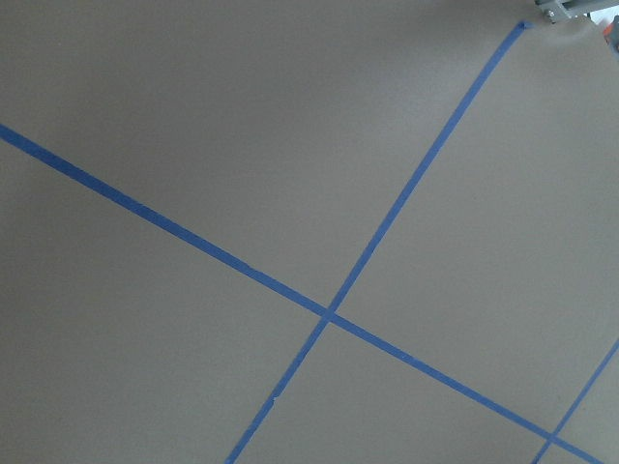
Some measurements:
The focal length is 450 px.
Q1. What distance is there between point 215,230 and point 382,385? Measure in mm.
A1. Somewhere around 257 millimetres.

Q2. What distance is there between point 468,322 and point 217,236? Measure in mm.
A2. Somewhere around 304 millimetres.

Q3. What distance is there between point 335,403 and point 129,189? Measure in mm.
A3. Somewhere around 304 millimetres.

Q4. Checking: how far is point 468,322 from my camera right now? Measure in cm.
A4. Roughly 51.5 centimetres.

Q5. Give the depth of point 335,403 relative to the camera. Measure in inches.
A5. I'd estimate 19.2 inches.

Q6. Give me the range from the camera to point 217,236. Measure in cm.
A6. 40.6 centimetres.

